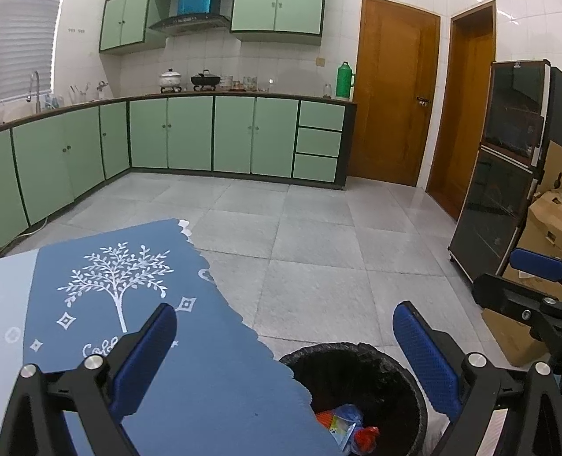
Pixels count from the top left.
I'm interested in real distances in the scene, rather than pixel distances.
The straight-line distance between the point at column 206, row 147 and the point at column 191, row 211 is 2.7 feet.
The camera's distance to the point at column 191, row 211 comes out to 5.7 feet.
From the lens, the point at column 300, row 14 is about 5.7 feet away.
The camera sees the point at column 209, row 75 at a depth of 7.0 feet.
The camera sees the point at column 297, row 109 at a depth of 6.7 feet.
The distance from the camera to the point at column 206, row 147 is 7.5 feet.
